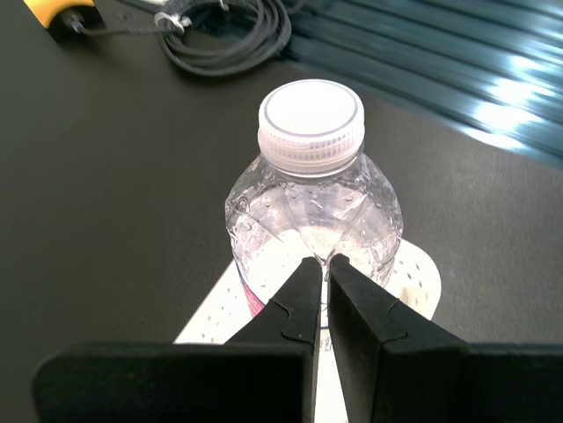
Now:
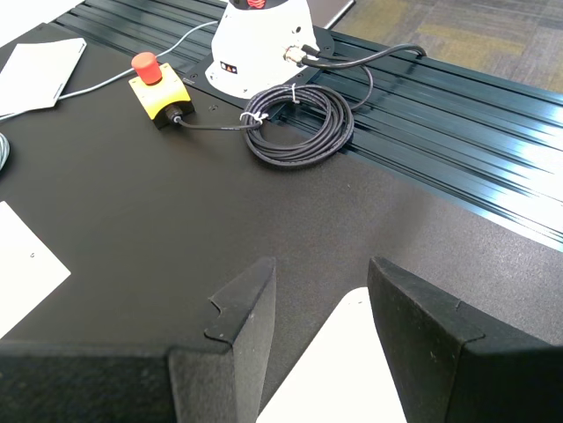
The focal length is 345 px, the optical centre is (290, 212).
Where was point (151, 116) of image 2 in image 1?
[44, 24]
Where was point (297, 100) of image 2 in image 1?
[226, 5]
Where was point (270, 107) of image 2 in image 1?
[193, 12]
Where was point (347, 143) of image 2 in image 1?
[284, 50]
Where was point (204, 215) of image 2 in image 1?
[114, 136]
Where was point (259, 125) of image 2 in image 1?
[181, 33]
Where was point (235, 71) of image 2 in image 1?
out of view
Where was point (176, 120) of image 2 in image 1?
[77, 28]
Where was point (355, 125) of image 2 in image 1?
[296, 32]
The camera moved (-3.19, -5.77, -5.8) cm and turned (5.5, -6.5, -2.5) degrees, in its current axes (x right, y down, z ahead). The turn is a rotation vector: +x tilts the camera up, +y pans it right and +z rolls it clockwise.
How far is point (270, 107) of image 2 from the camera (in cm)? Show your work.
Same point in image 1: (193, 12)
Lens distortion: small
Without the rotation = (193, 12) rotated by (-5.5, 6.5, 2.5) degrees = (245, 55)
Disparity in y = 55 - 107 = -52 px
Pixels from centre = 55 - 212 = -157 px
Depth = (focal length * move down - pixels from centre * move ahead) / disparity = (345 * (-5.77) - (-157) * (-5.8)) / (-52) = (-1990.65 - 910.6) / (-52) = -2901.25 / (-52) = 55.8 cm
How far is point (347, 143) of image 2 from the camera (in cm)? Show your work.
Same point in image 1: (284, 50)
Lens distortion: small
Without the rotation = (284, 50) rotated by (-5.5, 6.5, 2.5) degrees = (329, 89)
Disparity in y = 89 - 143 = -54 px
Pixels from centre = 89 - 212 = -123 px
Depth = (focal length * move down - pixels from centre * move ahead) / disparity = (345 * (-5.77) - (-123) * (-5.8)) / (-54) = (-1990.65 - 713.4) / (-54) = -2704.05 / (-54) = 50.1 cm
